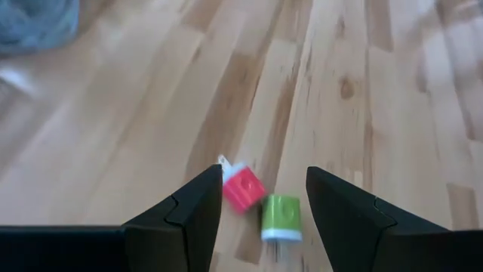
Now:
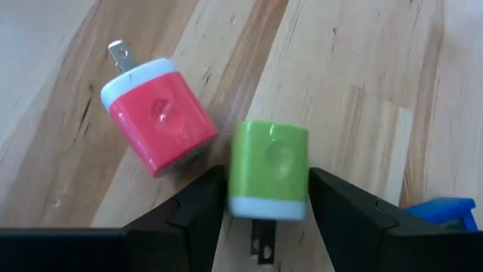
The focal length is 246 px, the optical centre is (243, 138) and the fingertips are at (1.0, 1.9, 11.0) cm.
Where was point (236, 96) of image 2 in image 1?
[270, 169]
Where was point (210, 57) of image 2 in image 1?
[254, 154]
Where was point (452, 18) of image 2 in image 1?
[376, 118]
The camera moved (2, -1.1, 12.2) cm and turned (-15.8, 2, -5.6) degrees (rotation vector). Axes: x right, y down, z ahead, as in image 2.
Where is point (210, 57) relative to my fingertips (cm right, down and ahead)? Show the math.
Match in image 1: (254, 154)
Lens distortion: small
Without the rotation = (254, 154) rotated by (15.8, -2, 5.6) degrees = (247, 86)
Parallax in x = 247 - 210 = 37 px
Pixels from centre = 247 - 243 = 4 px
Depth = (focal length * move right - pixels from centre * move ahead) / parallax = (246 * 2 - 4 * 12.2) / 37 = (492 - 48.8) / 37 = 443.2 / 37 = 12.0 cm
Right of the camera = (x - centre x) * depth / focal length = (210 - 243) * 12.0 / 246 = -1.6 cm
Down from the camera = (y - centre y) * depth / focal length = (57 - 138) * 12.0 / 246 = -4.0 cm
Offset = (right, down, depth) - fingertips = (-1.6, -4.0, 12.0) - (1.0, 1.9, 11.0) = (-2.6, -5.9, 1.0) cm
Between the fingers? no
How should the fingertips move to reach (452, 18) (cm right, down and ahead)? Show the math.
Match in image 1: (376, 118)
Lens distortion: small
Without the rotation = (376, 118) rotated by (15.8, -2, 5.6) degrees = (377, 61)
Parallax in x = 377 - 452 = -75 px
Pixels from centre = 377 - 243 = 134 px
Depth = (focal length * move right - pixels from centre * move ahead) / parallax = (246 * 2 - 134 * 12.2) / (-75) = (492 - 1634.8) / (-75) = -1142.8 / (-75) = 15.2 cm
Right of the camera: about 13.1 cm
Down from the camera: about -7.5 cm
Offset = (right, down, depth) - fingertips = (13.1, -7.5, 15.2) - (1.0, 1.9, 11.0) = (12.1, -9.4, 4.2) cm
Between the fingers? no
